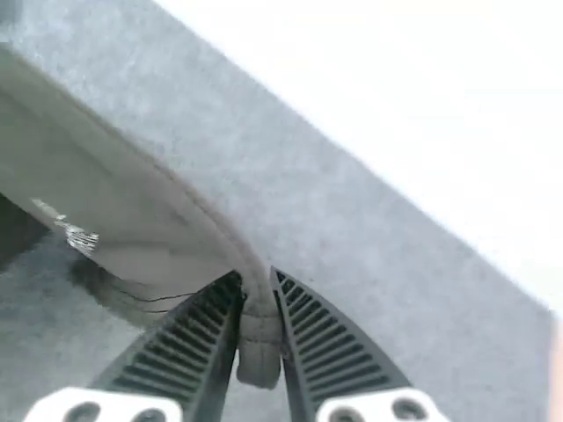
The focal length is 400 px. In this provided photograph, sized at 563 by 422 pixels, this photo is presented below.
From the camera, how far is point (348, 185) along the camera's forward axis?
0.52 metres

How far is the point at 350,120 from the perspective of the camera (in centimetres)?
51.5

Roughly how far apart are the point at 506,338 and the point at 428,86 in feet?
1.17

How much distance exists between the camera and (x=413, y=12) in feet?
1.34

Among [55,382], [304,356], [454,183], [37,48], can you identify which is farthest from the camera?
[454,183]

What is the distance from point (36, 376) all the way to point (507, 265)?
1.910ft

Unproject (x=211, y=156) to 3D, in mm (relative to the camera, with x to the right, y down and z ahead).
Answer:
(-89, -63, 448)

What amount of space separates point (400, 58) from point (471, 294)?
1.081 feet

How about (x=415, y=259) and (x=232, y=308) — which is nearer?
(x=232, y=308)

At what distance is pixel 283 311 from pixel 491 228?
0.51 metres

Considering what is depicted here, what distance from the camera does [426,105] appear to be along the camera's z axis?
46.8 cm

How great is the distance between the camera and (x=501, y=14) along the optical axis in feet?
1.23

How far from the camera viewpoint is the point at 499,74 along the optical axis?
1.354 feet

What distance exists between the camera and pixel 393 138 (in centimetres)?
51.0

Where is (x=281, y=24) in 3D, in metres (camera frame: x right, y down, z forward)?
(-0.009, -0.217, 0.462)

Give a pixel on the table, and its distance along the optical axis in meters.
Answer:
(352, 220), 0.505 meters

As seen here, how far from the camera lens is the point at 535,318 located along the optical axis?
1.932ft

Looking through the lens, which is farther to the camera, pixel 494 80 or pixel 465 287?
pixel 465 287
